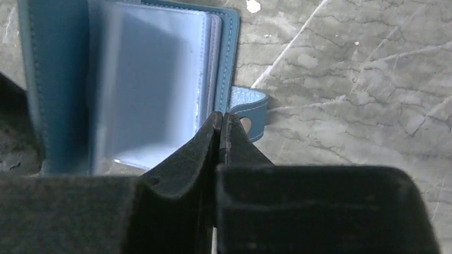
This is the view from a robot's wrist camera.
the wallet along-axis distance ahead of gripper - 0.047m
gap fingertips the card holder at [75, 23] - 0.089m
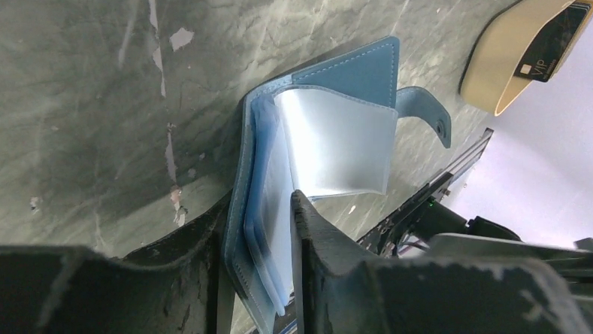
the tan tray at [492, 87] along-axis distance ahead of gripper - 0.176m
